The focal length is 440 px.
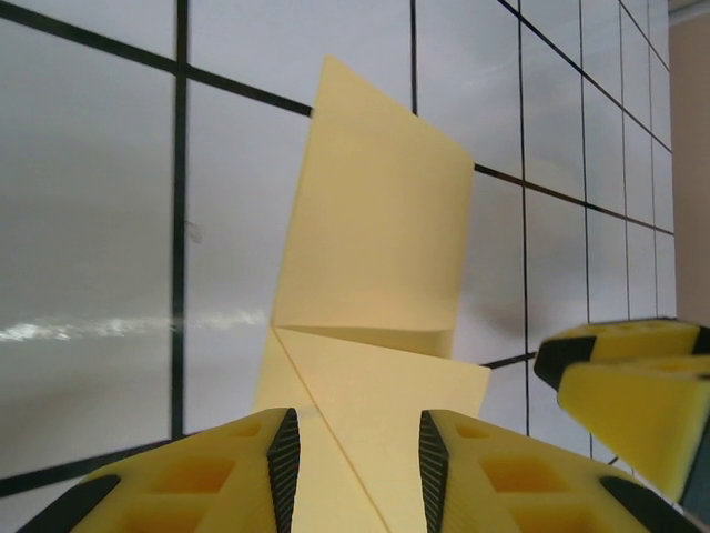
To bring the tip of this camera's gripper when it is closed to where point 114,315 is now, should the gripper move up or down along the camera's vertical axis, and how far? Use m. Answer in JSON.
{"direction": "up", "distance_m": 0.023}

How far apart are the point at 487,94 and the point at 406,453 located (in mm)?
181

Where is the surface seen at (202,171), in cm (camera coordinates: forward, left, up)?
(12.1, 4.2, 2.7)

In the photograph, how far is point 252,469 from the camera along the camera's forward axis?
0.220 ft

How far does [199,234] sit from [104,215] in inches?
0.93

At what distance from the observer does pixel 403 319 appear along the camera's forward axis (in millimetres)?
177

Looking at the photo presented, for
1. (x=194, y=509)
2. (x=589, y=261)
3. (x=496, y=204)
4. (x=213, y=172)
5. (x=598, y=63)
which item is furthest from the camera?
(x=598, y=63)

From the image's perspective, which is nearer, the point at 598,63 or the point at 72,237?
the point at 72,237

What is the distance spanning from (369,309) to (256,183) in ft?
0.206

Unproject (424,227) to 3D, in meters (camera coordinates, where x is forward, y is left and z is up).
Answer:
(0.189, -0.031, 0.018)

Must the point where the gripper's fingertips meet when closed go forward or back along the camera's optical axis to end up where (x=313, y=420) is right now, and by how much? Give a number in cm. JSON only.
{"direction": "forward", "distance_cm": 5.1}

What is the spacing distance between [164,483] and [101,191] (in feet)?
0.231

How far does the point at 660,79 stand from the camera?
19.68 inches

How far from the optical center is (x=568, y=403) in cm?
14.3

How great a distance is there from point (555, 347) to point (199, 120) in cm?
15.5

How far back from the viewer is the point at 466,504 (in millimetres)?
62

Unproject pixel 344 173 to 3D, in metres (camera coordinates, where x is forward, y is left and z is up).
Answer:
(0.158, 0.003, 0.034)

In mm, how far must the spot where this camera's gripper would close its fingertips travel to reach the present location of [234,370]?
48

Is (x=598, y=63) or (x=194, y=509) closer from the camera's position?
(x=194, y=509)

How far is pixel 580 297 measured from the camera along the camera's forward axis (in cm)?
31.1

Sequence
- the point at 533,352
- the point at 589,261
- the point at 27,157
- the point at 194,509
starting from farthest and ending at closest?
the point at 589,261 → the point at 533,352 → the point at 27,157 → the point at 194,509

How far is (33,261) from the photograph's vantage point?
0.095 meters

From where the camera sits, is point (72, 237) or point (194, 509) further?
point (72, 237)

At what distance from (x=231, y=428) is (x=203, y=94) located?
3.56 inches

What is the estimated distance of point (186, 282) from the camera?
0.386 ft

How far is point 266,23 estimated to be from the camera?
13.7 cm

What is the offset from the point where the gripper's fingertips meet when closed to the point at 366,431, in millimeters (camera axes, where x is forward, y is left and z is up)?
(68, -4, -26)
